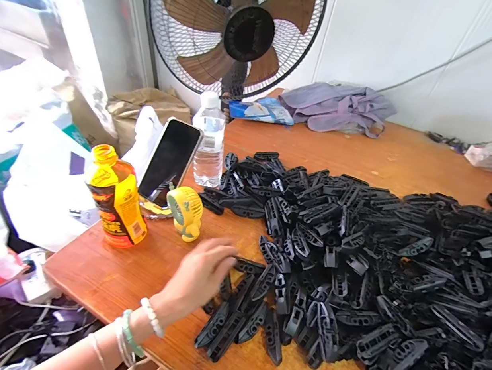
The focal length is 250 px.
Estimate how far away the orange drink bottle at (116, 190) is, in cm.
41.5
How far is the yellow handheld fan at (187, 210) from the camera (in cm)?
45.7
